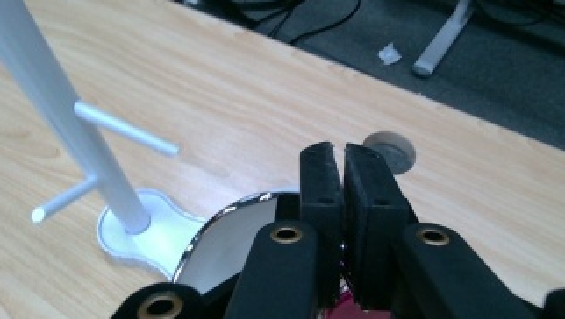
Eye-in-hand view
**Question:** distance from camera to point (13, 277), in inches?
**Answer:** 11.3

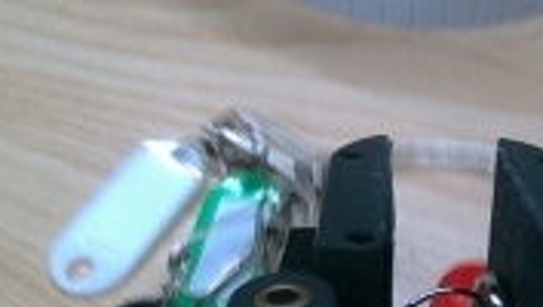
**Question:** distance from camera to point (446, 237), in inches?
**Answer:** 6.5

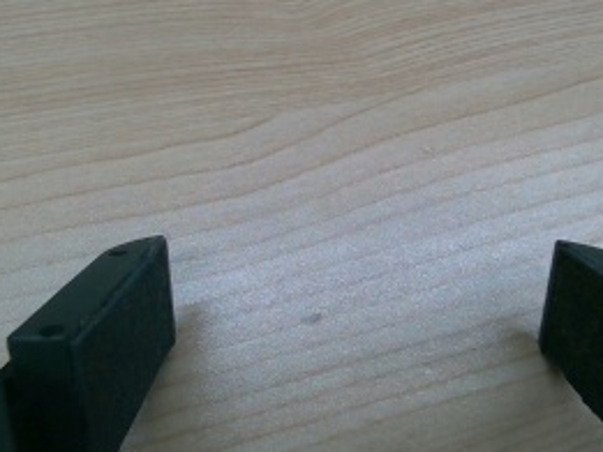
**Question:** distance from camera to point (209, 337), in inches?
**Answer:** 4.4

